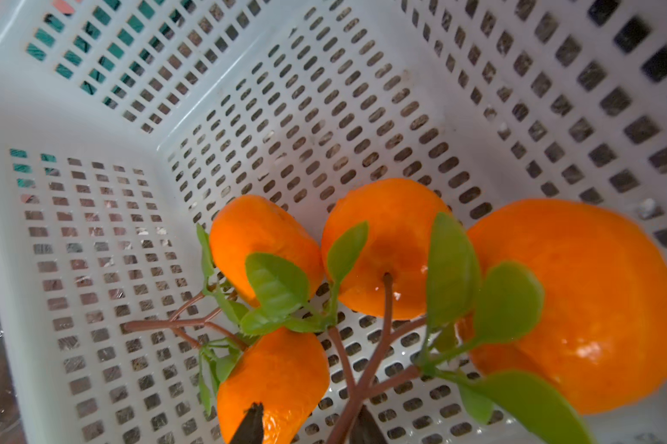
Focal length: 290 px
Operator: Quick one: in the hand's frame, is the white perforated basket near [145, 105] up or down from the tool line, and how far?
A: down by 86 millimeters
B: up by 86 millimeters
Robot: B
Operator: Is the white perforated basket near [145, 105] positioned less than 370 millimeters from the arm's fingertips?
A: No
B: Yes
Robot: B
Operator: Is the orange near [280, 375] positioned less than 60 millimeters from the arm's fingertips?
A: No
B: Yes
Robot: B
